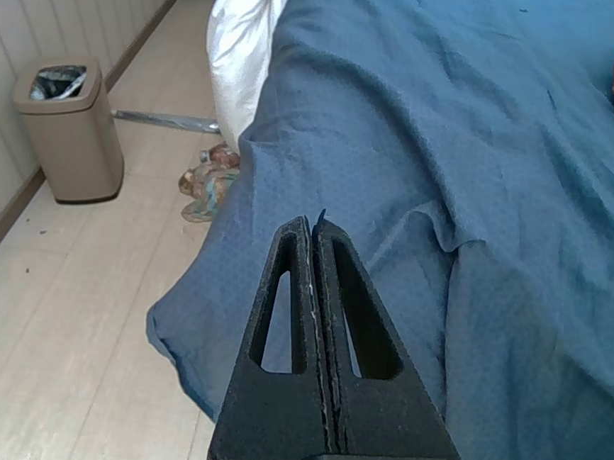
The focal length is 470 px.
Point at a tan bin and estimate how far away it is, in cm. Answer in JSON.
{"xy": [68, 123], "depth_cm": 99.4}
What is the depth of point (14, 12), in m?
1.03
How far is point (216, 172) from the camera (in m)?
1.25
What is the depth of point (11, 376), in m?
0.87
